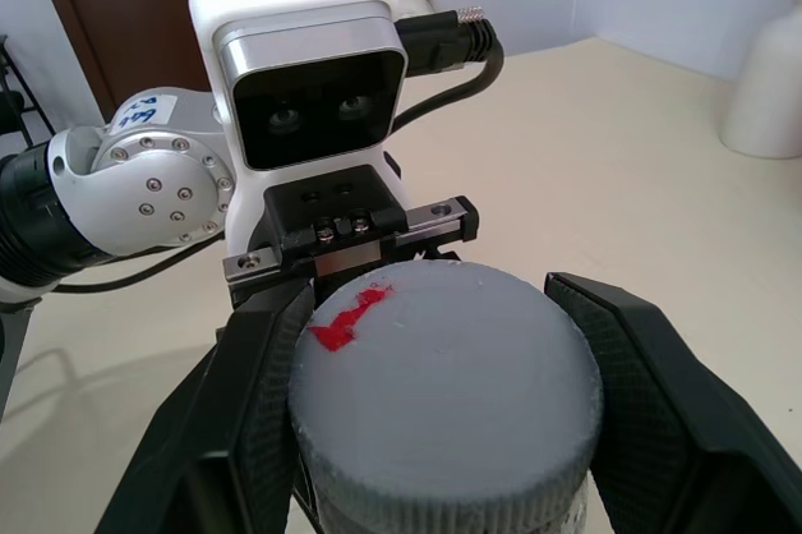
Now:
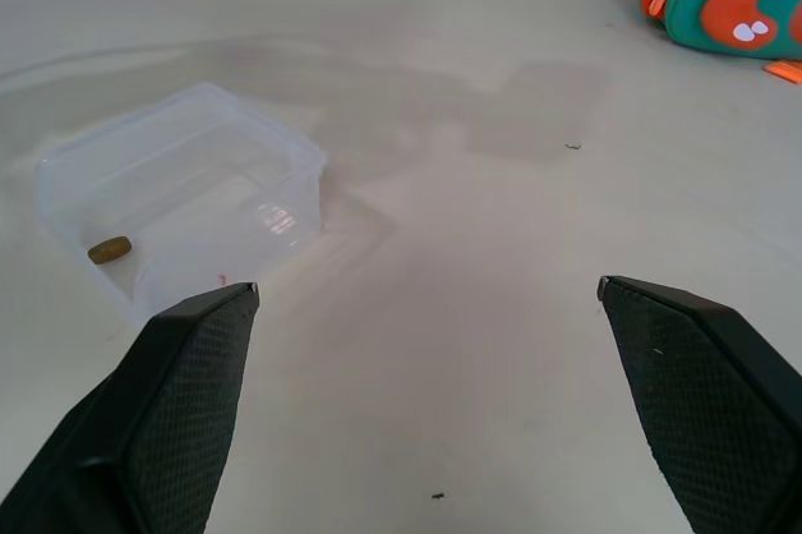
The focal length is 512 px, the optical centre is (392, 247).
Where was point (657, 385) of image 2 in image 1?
on the gripper
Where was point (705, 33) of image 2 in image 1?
out of view
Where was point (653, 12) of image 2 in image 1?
out of view
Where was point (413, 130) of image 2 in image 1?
hidden
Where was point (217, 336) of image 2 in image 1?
on the gripper
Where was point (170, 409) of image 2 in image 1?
on the gripper
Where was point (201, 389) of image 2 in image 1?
on the gripper
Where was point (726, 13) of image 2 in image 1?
out of view
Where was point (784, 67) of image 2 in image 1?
out of view
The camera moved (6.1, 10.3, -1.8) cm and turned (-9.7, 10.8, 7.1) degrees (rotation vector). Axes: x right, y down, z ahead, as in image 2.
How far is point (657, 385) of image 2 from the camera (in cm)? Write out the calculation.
Match in image 1: it moves with the camera, so can't triangulate
Estimated depth ≈ 8.3 cm
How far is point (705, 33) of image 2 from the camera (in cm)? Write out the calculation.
Match in image 1: out of view, so can't triangulate
Estimated depth ≈ 37.4 cm
